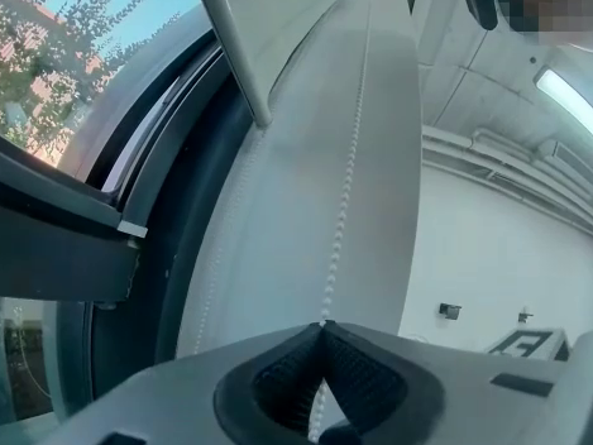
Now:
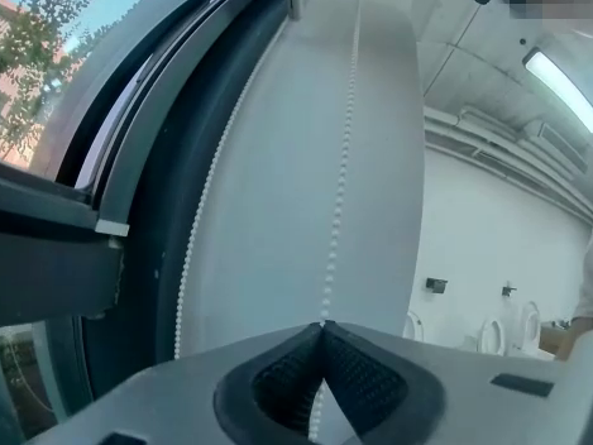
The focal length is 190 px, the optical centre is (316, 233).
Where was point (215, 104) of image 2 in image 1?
[232, 126]
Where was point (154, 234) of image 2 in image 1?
[169, 238]
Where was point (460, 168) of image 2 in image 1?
[475, 191]
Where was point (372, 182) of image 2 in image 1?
[372, 200]
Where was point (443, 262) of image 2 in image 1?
[458, 287]
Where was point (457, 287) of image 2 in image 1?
[472, 313]
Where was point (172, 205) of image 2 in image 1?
[187, 213]
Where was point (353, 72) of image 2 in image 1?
[359, 98]
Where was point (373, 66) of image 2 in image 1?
[378, 91]
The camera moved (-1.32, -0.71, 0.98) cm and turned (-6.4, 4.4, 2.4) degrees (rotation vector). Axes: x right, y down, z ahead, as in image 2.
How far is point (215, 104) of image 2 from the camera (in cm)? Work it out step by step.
Same point in image 1: (232, 126)
Lens distortion: too large to triangulate
Estimated depth ≈ 16.4 cm
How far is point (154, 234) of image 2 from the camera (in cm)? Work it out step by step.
Same point in image 1: (169, 238)
Lens distortion: too large to triangulate
Estimated depth ≈ 13.9 cm
